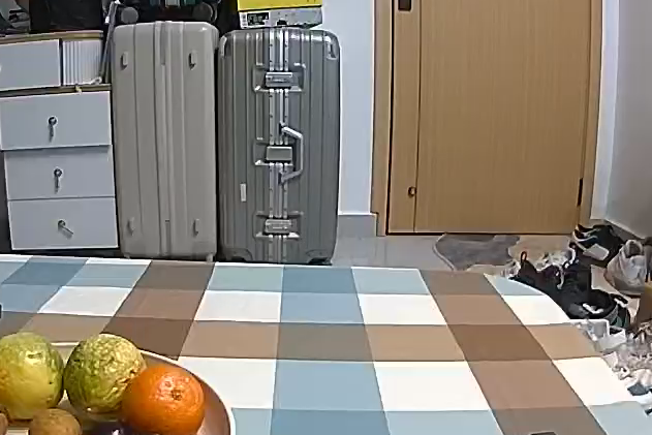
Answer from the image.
Suppose a camera move to centre the orange at (165,396) is too small. Which side of centre will the orange at (165,396) still be on, right or left? -> left
Pushing the orange at (165,396) leftward: does that bring it nearer the image centre? -> no
